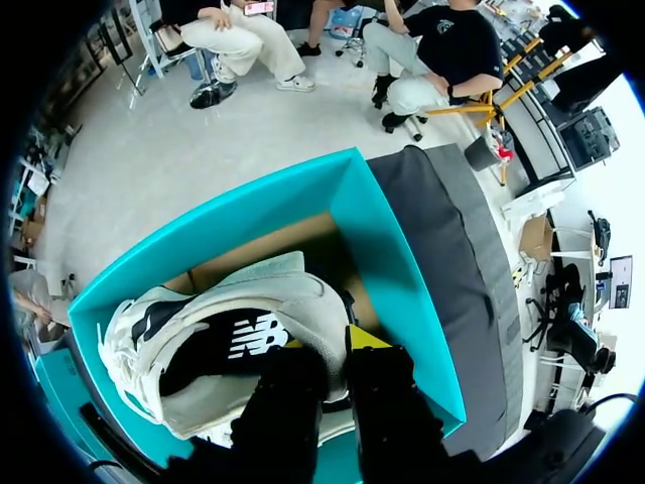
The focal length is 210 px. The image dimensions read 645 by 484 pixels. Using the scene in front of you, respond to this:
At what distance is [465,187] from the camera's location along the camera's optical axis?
0.35m

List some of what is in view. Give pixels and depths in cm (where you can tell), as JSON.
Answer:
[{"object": "shoe", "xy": [232, 342]}, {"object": "shoebox", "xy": [394, 263], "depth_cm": 17.0}]

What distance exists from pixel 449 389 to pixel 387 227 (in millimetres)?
168

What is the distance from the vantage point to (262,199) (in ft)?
0.50

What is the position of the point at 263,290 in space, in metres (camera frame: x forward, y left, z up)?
(0.102, 0.038, -0.022)

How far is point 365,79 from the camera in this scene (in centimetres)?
130.7

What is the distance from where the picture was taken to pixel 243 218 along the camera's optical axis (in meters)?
0.17

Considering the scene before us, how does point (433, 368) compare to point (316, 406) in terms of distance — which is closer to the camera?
point (316, 406)

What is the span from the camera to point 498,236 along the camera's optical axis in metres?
0.35

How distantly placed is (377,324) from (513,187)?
2.17 meters

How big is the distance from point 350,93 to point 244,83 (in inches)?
31.83

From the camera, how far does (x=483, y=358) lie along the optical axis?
0.31 meters

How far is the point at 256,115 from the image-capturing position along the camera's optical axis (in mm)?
1091

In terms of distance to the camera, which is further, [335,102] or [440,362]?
[335,102]

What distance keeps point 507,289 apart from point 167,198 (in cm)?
154.6

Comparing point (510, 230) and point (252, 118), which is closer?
point (252, 118)

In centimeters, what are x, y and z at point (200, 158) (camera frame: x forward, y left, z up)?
(99.3, 83.3, 53.8)

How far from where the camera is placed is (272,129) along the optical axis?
1099 mm
